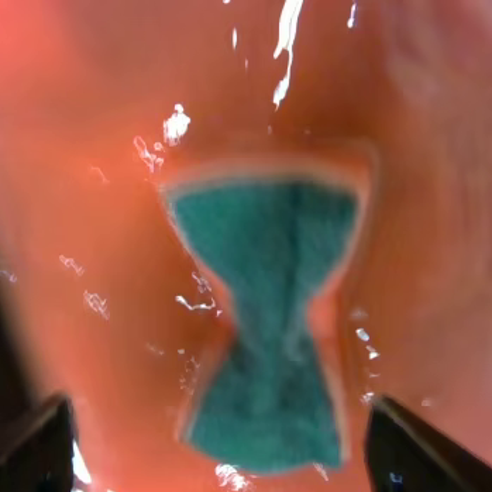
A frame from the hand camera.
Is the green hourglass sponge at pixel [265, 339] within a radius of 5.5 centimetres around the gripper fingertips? Yep
